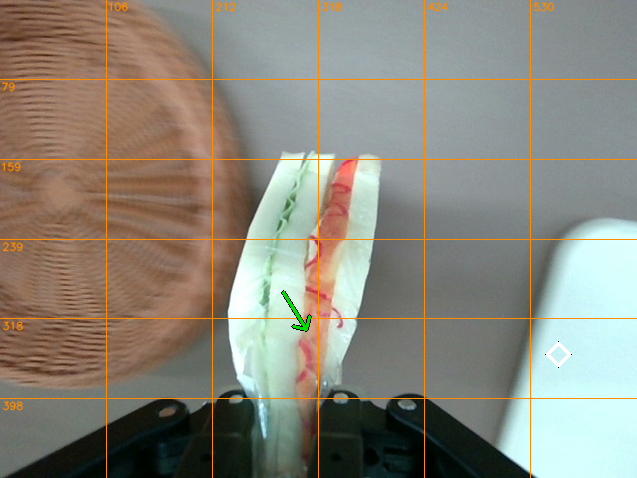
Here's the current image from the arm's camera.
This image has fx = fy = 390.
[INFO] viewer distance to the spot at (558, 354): 30.7 cm.
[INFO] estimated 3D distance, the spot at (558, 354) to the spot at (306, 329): 27.3 cm.
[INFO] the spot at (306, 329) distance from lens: 12.5 cm.
